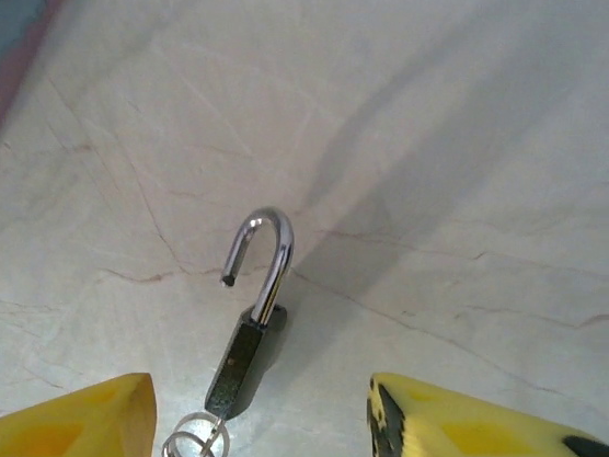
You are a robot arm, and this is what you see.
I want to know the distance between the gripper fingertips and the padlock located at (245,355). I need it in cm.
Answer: 2.9 cm
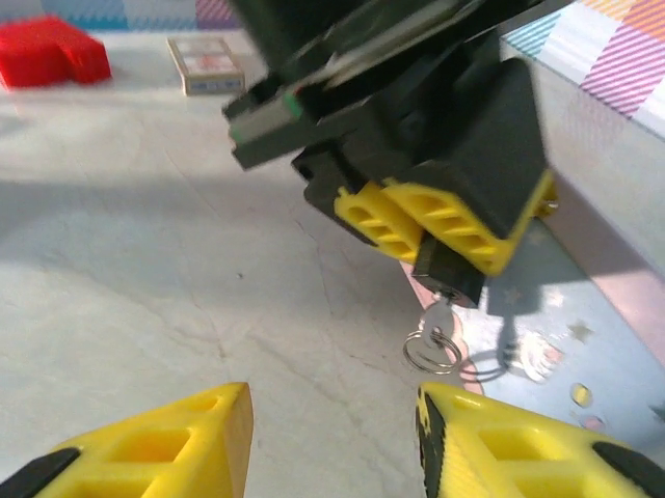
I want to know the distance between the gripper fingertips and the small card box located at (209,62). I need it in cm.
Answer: 39.5 cm
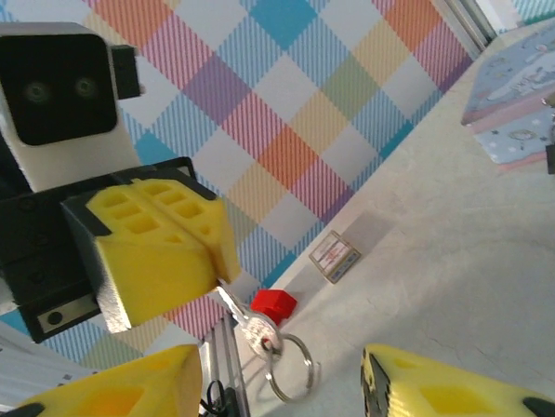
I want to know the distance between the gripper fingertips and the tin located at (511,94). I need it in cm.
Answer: 38.9 cm
